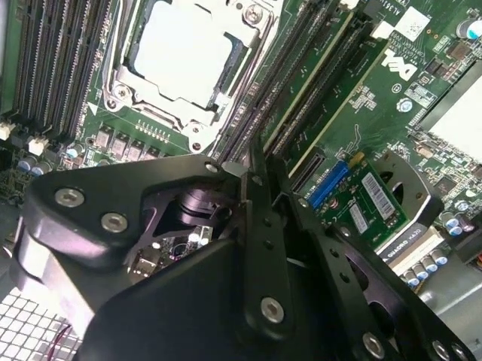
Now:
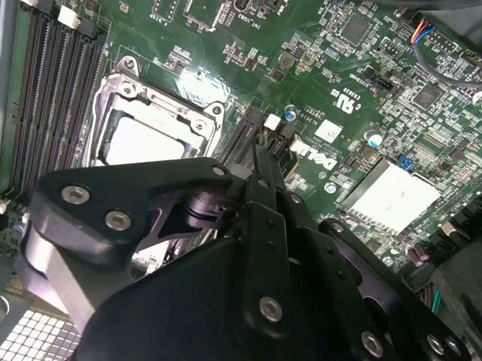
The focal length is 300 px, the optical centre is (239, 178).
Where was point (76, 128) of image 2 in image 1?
[97, 23]
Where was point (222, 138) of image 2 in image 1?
[278, 37]
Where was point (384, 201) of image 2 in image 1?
[474, 119]
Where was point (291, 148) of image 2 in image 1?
[374, 34]
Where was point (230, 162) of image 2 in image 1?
[286, 68]
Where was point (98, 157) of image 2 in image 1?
[123, 63]
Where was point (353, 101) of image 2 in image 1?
out of view
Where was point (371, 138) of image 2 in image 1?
[471, 27]
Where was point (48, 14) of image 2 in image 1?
out of view
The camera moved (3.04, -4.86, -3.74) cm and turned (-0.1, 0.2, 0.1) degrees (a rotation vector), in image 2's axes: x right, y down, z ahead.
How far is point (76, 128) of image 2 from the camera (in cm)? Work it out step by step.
Same point in image 1: (97, 23)
Lens distortion: small
With the camera's turn undone = (97, 23) rotated by (0.1, -0.2, -0.1) degrees = (95, 22)
Disparity in y = 22 - 128 = -106 px
Pixels from centre = 22 - 178 = -156 px
Depth = (focal length · move down - pixels from centre · move ahead) / disparity = (300 · (-4.86) - (-156) · (-3.74)) / (-106) = (-1458 - 583.44) / (-106) = -2041.44 / (-106) = 19.3 cm
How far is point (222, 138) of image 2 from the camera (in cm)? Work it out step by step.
Same point in image 1: (278, 37)
Lens distortion: small
With the camera's turn undone = (278, 37) rotated by (0.1, -0.2, -0.1) degrees = (277, 36)
Disparity in y = 36 - 138 = -102 px
Pixels from centre = 36 - 178 = -142 px
Depth = (focal length · move down - pixels from centre · move ahead) / disparity = (300 · (-4.86) - (-142) · (-3.74)) / (-102) = (-1458 - 531.08) / (-102) = -1989.08 / (-102) = 19.5 cm
